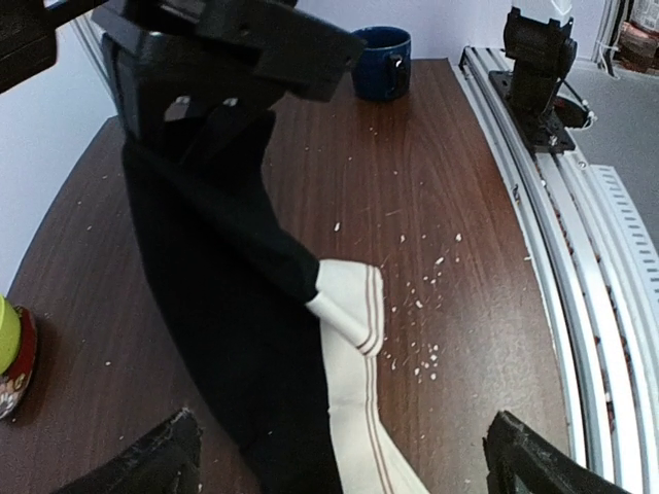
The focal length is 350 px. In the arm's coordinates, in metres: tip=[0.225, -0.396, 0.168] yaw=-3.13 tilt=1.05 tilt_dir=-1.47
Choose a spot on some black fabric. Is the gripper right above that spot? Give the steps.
Black fabric: at (204, 277)
Spot straight below the gripper: (376, 456)
Offset right in the image ≈ -0.067 m
Offset up in the image ≈ 0.070 m
Image right, in the arm's axes = (cos(yaw), sin(yaw)) = (cos(-3.13), sin(-3.13)) = (-1.000, -0.012)
Image up, in the arm's axes = (-sin(yaw), cos(yaw)) = (0.012, -1.000)
Move = offset right × image right + offset up × image up = -0.067 × (-1.000, -0.012) + 0.070 × (0.012, -1.000) = (0.068, -0.069) m
New position = tip + move = (0.225, -0.396) + (0.068, -0.069) = (0.293, -0.465) m
Distance to move = √(0.068² + (-0.069)²) = 0.097 m
Lined up (within 0.02 m)? 0.097 ≥ 0.02, so no
